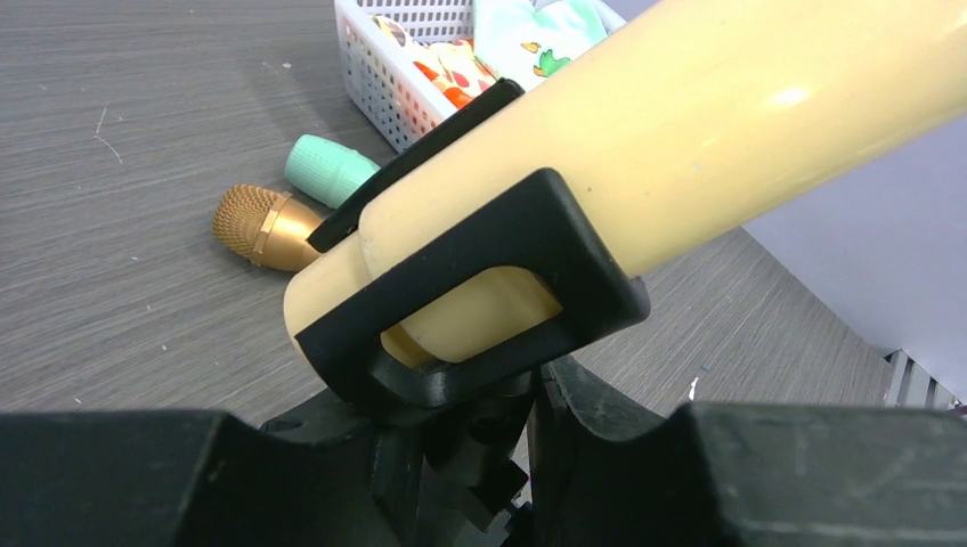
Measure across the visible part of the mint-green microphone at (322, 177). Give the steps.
True size ≈ 4.3 cm
Endpoints: (310, 197), (343, 145)
Apparent size = sqrt((343 - 310)^2 + (197 - 145)^2) = 62 px
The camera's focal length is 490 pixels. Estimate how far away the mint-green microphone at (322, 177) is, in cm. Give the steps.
Distance from the camera = focal length * true size / apparent size = 490 * 4.3 / 62 = 34.0 cm
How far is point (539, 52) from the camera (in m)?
0.527
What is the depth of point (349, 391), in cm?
7.3
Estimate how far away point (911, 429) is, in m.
0.033
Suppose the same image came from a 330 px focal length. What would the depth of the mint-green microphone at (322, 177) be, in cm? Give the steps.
Distance from the camera = focal length * true size / apparent size = 330 * 4.3 / 62 = 22.9 cm
